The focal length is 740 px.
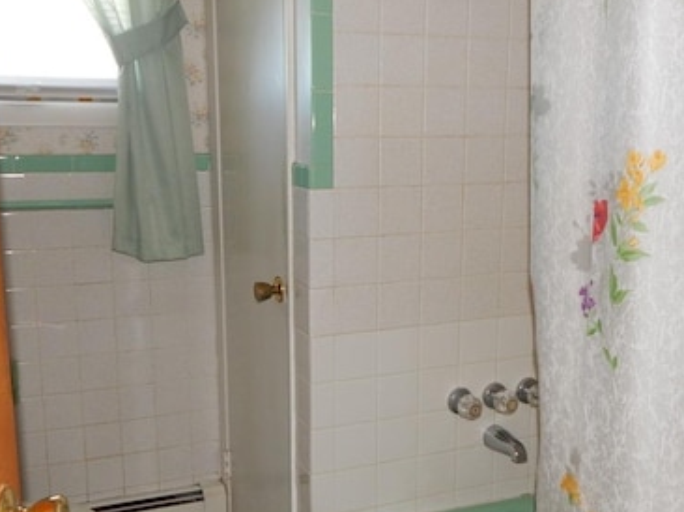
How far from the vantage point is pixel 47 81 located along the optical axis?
7.36ft

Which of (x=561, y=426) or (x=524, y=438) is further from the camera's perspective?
(x=524, y=438)

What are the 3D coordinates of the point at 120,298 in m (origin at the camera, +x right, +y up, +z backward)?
(-0.71, -0.14, -2.36)

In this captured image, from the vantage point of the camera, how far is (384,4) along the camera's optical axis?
1646 millimetres

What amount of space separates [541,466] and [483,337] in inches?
27.4

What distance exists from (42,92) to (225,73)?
1.81ft

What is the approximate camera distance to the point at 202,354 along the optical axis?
2.48 metres

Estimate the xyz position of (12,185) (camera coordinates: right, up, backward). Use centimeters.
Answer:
(-98, 21, -220)

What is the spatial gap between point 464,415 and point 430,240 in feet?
1.46

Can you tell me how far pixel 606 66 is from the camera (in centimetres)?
98

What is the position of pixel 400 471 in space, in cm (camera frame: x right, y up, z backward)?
(15, -54, -182)

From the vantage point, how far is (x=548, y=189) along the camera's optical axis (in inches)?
42.9

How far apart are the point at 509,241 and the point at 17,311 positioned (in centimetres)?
147

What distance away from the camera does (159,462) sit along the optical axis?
2469 millimetres

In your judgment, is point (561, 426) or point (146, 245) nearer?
point (561, 426)

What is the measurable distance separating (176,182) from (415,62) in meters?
0.89

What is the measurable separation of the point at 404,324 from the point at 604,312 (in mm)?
812

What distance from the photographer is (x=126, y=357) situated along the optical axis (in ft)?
7.83

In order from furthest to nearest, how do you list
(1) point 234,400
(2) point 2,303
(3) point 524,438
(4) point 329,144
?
(1) point 234,400, (3) point 524,438, (4) point 329,144, (2) point 2,303

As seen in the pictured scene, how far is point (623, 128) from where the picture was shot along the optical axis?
937 millimetres

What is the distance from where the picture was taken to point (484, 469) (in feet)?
6.29

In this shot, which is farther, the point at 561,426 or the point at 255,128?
the point at 255,128

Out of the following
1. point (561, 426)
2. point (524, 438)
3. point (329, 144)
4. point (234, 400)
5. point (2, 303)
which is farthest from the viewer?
point (234, 400)
